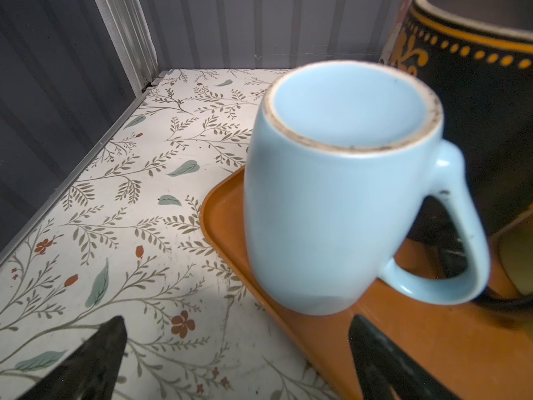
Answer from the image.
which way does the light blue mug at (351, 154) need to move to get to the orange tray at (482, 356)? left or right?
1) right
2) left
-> 1
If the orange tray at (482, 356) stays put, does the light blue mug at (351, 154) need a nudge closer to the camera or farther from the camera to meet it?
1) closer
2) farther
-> 2
